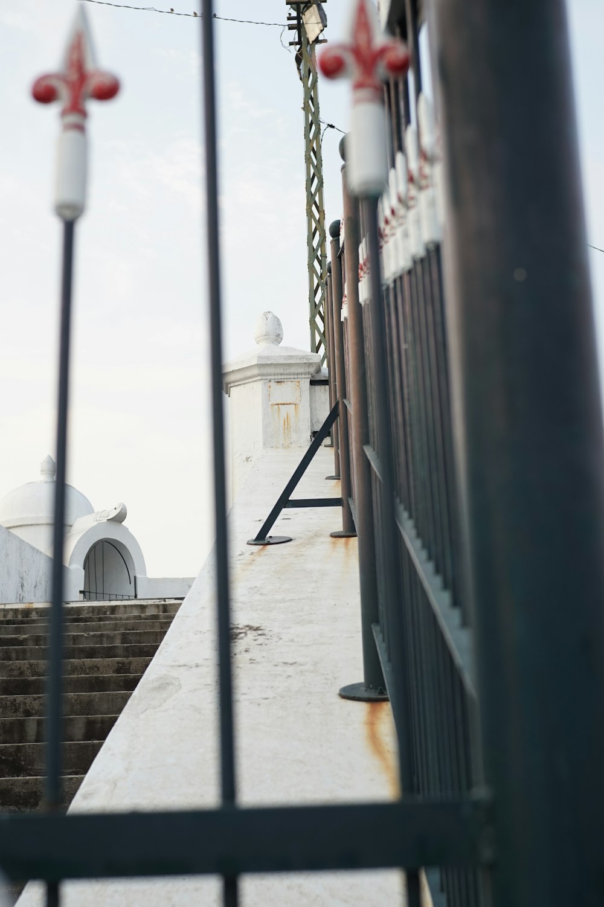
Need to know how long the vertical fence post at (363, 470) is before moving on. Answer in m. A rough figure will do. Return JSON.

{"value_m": 1.0}

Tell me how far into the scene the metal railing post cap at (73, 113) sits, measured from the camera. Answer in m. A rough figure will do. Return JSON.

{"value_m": 1.4}

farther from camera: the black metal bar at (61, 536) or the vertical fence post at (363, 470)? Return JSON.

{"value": "vertical fence post"}

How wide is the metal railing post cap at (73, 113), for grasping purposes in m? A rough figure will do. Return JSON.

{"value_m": 0.1}

